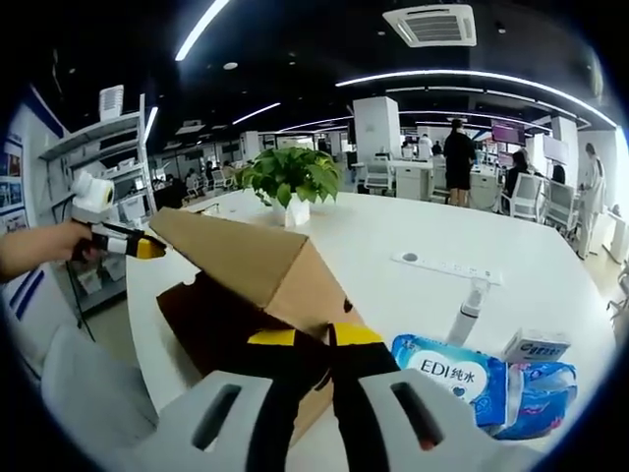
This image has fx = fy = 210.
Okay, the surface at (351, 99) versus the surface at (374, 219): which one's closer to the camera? The surface at (374, 219).
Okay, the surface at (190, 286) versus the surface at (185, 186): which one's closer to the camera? The surface at (190, 286).
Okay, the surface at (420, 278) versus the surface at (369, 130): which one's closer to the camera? The surface at (420, 278).
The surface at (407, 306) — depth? Around 330 mm.
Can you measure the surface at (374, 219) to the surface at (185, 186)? Around 5832 mm.
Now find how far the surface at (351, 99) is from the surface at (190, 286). Around 6047 mm.
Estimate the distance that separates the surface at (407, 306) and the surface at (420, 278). Around 96 mm.
